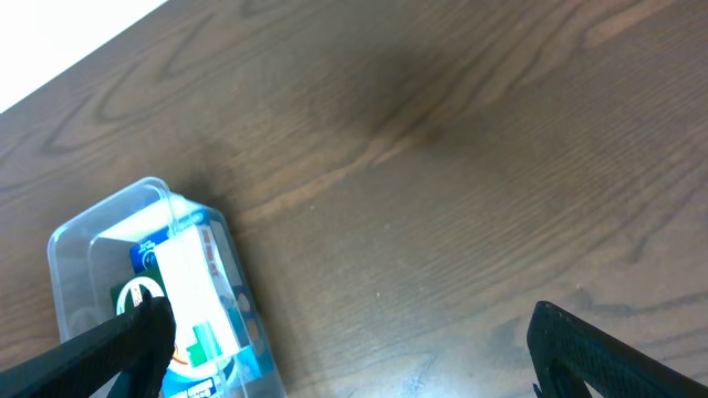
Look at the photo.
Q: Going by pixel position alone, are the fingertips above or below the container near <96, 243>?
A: The fingertips appear below the container near <96, 243> in the photo.
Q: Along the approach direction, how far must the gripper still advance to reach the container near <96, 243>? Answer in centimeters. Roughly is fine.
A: Close to 22 cm.
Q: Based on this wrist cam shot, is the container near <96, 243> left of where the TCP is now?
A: Yes
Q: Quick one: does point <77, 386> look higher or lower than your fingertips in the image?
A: Point <77, 386> is lower in the image.
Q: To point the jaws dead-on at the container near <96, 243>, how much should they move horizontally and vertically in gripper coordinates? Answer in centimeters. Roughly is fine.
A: Shift 25 cm left and 11 cm down.
